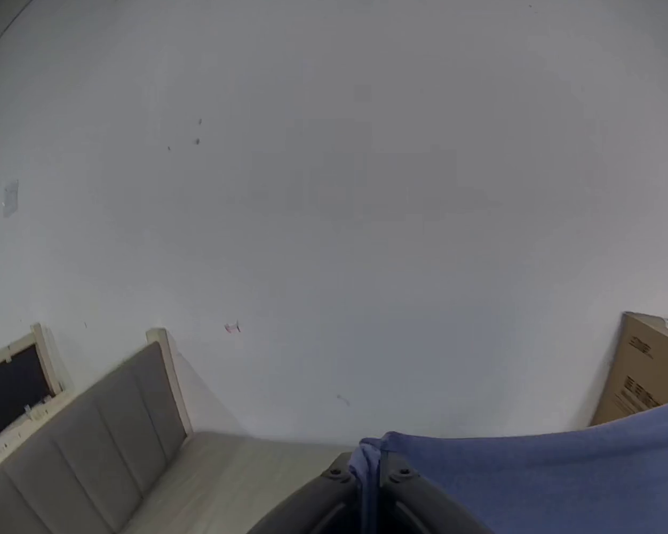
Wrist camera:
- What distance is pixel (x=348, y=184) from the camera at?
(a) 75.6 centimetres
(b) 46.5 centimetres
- (a) 75.6 centimetres
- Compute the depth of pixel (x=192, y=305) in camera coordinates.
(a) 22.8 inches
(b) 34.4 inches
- (b) 34.4 inches
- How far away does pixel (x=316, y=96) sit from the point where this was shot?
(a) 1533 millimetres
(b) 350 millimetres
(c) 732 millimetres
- (c) 732 millimetres
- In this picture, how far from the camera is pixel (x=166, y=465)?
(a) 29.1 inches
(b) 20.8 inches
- (a) 29.1 inches
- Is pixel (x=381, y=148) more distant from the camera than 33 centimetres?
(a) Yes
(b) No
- (a) Yes
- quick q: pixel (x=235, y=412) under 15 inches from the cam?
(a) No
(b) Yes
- (a) No
